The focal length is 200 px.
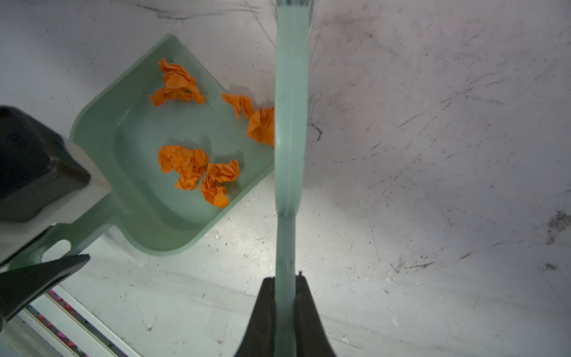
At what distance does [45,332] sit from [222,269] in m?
0.211

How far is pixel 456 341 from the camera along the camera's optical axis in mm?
174

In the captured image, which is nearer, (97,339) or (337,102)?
(337,102)

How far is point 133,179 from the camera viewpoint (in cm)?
18.9

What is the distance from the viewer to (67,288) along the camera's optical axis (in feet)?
0.674

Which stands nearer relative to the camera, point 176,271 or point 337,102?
point 337,102

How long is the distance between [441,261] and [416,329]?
0.200ft

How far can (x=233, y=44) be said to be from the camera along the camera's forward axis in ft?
0.587

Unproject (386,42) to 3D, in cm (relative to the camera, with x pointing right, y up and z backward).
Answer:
(8.7, 10.2, -16.8)

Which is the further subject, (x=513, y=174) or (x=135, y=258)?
(x=135, y=258)

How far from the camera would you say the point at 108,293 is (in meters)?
0.202

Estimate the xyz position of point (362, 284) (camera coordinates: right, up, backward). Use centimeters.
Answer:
(7.2, -9.3, -17.9)

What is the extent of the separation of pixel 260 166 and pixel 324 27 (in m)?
0.125

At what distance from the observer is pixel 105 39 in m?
0.189

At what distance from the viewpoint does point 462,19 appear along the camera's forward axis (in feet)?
0.531

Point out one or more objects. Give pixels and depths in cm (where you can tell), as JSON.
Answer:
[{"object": "matching green brush", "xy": [290, 108]}, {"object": "pale green plastic dustpan", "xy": [145, 191], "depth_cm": 18.8}]

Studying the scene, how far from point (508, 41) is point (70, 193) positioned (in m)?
0.304

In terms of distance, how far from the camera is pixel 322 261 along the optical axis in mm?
181
